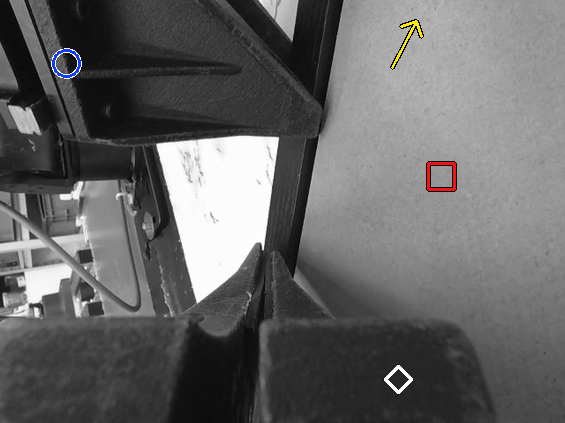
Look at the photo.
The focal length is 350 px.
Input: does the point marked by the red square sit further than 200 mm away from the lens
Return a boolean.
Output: false
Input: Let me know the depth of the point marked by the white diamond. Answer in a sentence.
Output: The camera is separated from the point marked by the white diamond by 30 mm.
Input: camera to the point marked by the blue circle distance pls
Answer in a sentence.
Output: From the lens, the point marked by the blue circle is about 98 mm away.
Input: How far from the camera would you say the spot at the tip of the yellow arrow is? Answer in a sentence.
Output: The z-distance from the camera to the spot at the tip of the yellow arrow is 99 mm.
